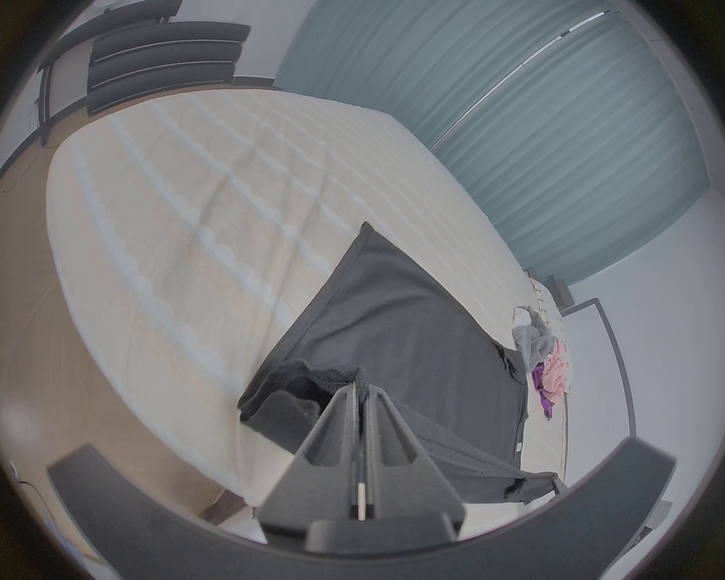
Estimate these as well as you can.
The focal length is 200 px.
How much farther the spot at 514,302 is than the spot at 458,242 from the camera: 13.7cm.
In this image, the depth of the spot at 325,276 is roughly 22.2cm.
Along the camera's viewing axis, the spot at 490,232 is 94.1cm out.
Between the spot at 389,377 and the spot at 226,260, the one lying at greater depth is the spot at 389,377.
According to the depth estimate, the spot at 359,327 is 21.5cm from the camera.
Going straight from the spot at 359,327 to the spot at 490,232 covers 108.3cm.
